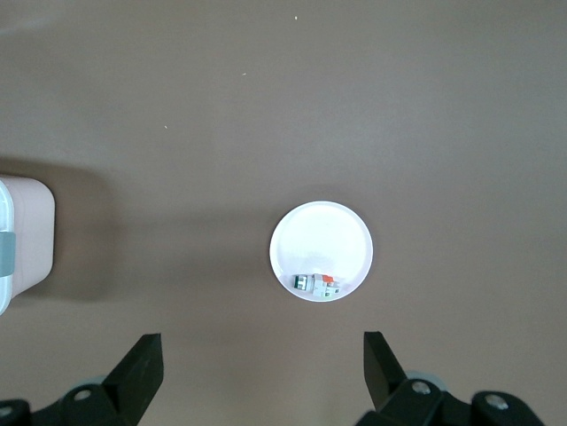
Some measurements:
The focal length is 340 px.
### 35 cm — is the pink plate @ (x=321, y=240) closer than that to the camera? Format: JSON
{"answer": false}

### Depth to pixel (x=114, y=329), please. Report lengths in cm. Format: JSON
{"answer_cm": 65.9}

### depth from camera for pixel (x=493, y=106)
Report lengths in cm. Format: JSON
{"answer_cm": 59.6}

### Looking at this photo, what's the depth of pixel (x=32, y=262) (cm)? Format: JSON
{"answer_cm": 56.4}

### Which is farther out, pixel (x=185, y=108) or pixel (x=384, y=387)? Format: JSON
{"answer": "pixel (x=185, y=108)"}

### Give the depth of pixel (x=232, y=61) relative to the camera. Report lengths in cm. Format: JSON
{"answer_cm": 59.4}

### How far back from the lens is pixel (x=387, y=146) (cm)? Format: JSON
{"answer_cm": 60.8}

